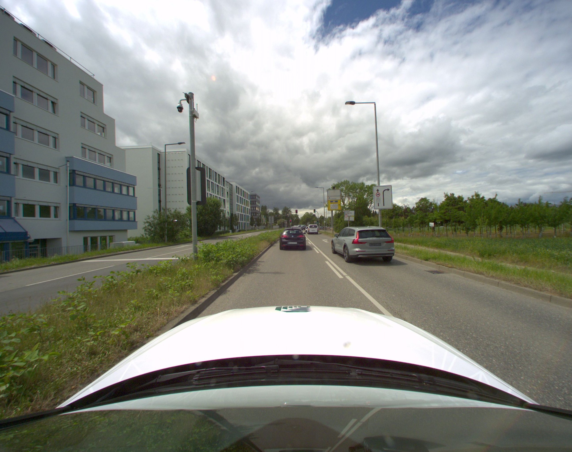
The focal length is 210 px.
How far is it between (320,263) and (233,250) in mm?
3410

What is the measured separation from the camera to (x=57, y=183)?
75.0 ft

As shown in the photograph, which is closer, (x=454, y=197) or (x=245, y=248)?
(x=245, y=248)

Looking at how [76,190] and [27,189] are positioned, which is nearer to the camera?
[27,189]

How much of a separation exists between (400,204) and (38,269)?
247 ft

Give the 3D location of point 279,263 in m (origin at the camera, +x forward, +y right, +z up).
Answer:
(8.85, -0.45, -1.57)

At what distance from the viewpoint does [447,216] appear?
2887 cm

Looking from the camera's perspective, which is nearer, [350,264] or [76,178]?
[350,264]

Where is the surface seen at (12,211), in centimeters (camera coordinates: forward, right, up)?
(1838, -2385, 112)

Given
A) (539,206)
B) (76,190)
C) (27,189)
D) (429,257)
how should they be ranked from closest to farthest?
1. (429,257)
2. (27,189)
3. (76,190)
4. (539,206)

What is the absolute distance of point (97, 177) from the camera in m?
26.3

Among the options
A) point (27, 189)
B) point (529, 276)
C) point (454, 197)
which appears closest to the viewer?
point (529, 276)

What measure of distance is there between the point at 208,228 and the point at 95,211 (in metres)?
13.0

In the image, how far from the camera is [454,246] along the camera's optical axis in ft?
56.6

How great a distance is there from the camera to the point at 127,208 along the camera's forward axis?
30.7 metres

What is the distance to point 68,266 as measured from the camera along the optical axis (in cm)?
970

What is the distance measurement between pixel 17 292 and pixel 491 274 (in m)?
12.2

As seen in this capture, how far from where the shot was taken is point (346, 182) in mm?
53882

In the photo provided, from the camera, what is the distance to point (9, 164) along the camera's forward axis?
18333 mm

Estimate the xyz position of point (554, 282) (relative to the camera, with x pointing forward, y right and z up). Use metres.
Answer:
(4.44, 5.48, -1.18)

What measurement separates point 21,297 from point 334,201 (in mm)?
34212

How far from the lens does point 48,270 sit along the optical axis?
897 cm

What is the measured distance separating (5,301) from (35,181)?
985 inches
